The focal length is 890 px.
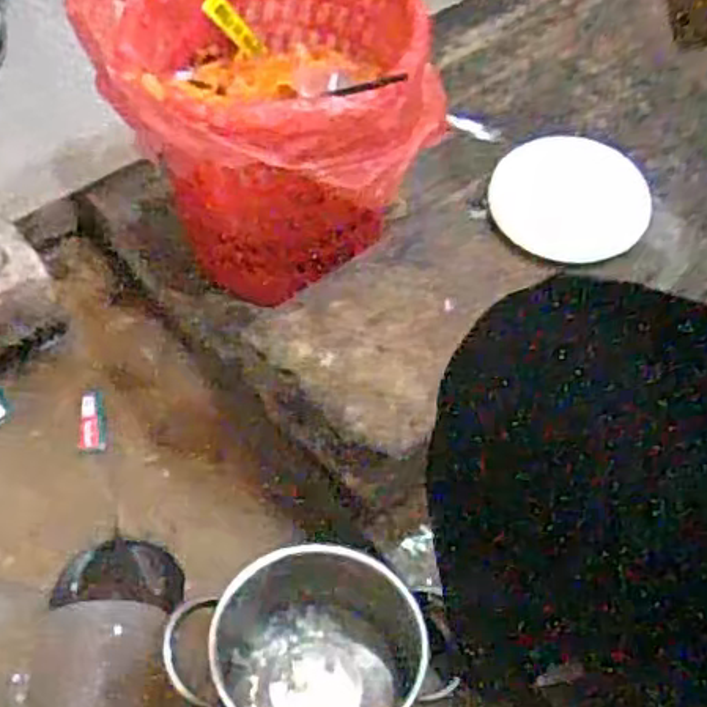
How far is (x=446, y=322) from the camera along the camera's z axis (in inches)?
31.19

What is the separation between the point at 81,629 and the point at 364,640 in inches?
10.14

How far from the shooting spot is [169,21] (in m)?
0.845

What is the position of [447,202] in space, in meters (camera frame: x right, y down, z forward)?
(0.089, -0.142, 0.883)

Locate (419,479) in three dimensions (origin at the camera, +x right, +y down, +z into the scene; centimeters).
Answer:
(5.4, 10.4, 73.2)

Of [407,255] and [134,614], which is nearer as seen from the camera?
[134,614]

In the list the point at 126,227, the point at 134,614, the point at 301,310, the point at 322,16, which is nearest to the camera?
the point at 134,614

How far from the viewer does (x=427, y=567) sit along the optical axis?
0.741 meters

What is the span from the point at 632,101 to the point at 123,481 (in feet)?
2.395

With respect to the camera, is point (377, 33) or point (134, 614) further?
point (377, 33)

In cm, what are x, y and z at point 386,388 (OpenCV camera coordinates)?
(2.7, 3.0, 74.8)

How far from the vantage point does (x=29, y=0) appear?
1243 mm

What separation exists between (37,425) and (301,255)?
328 millimetres

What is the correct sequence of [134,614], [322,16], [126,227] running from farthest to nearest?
[126,227], [322,16], [134,614]

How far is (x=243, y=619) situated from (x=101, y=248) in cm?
46.0

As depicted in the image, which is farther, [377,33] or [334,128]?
[377,33]

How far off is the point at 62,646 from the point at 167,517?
0.514ft

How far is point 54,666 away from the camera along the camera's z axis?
29.74 inches

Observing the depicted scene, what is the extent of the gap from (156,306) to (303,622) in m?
0.385

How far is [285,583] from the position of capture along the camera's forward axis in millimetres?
802

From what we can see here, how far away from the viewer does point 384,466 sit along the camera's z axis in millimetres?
730

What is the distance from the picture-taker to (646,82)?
1121mm

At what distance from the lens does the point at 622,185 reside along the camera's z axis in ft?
2.810
